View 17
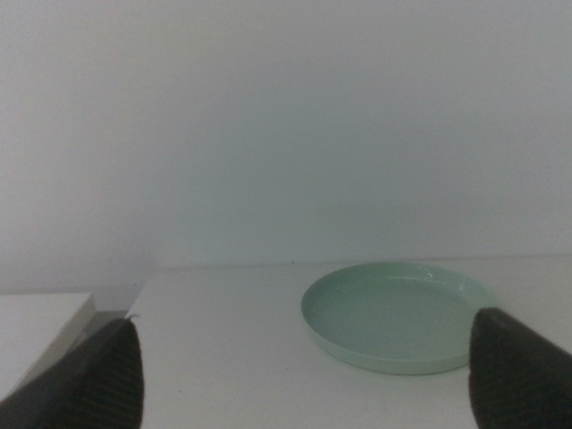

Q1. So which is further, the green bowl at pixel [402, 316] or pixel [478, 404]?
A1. green bowl at pixel [402, 316]

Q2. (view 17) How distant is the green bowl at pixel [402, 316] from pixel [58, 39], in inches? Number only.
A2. 17.9

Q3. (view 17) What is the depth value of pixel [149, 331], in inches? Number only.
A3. 20.8

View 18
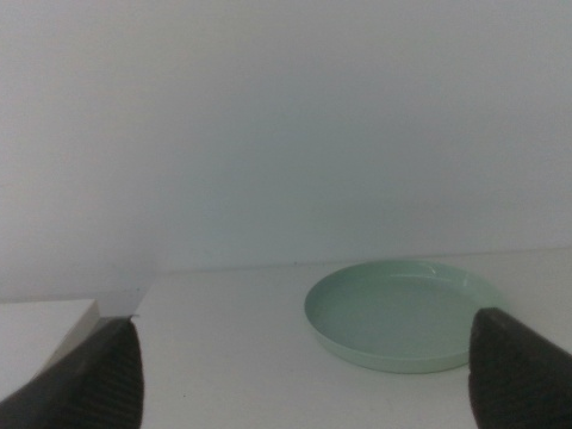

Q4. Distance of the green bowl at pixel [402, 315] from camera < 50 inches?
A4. yes

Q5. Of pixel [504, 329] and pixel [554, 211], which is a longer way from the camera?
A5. pixel [554, 211]

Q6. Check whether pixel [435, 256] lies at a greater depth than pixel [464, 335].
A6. yes

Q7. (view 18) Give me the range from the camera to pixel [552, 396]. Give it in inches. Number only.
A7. 3.3

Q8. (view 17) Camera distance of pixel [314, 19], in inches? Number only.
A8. 22.1

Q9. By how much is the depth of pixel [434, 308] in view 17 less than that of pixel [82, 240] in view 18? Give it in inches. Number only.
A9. 5.2

